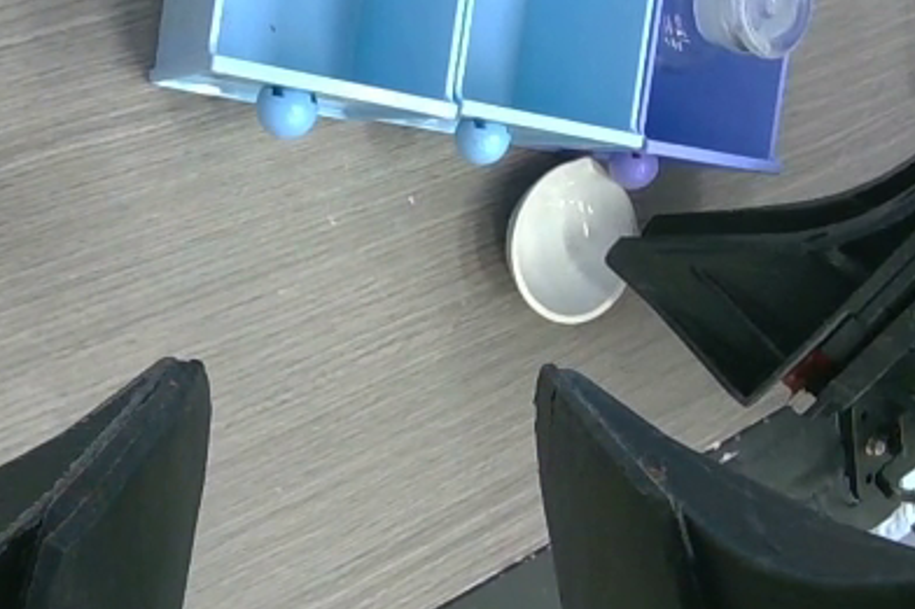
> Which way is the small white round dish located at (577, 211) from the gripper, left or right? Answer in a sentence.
To line up with the small white round dish located at (577, 211), the gripper must shift right.
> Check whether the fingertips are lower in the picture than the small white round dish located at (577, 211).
Yes.
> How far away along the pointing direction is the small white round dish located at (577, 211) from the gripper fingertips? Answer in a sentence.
Along the gripper's pointing direction, the small white round dish located at (577, 211) lies ahead of the fingertips by 17.6 centimetres.
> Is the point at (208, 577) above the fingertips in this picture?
No.
